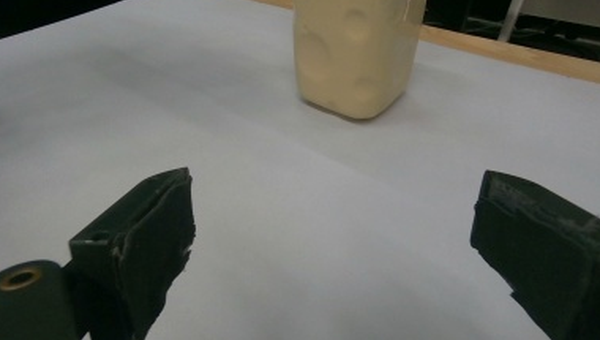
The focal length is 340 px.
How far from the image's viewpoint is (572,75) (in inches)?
14.63

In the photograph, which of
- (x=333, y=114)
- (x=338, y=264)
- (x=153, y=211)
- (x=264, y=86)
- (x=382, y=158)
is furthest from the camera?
(x=264, y=86)

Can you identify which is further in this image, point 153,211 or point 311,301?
point 311,301

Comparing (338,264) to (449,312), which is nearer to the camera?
(449,312)

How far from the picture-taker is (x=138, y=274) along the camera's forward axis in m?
0.07

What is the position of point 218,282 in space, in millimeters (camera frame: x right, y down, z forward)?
(-45, 62, 189)

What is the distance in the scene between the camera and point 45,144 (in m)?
0.28

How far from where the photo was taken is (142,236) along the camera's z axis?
6.8cm

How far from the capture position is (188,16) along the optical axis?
1.564 ft

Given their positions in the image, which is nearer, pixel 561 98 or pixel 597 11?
pixel 561 98

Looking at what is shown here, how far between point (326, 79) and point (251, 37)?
0.19 metres

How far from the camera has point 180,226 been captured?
8.4 centimetres

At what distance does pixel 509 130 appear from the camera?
27.5 centimetres

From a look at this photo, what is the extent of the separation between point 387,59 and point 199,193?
0.541ft

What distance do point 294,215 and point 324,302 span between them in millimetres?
60

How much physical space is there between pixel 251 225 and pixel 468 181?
0.495 feet

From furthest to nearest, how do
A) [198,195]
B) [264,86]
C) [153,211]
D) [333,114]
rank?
1. [264,86]
2. [333,114]
3. [198,195]
4. [153,211]

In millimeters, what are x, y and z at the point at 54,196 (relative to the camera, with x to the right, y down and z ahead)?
(-174, 19, 239)

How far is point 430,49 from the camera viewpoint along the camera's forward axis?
38.1 centimetres

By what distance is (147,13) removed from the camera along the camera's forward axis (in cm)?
49.2

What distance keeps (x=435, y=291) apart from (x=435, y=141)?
128 mm

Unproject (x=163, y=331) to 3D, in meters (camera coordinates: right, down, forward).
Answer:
(-0.069, 0.081, 0.171)

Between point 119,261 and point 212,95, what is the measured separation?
0.933 feet
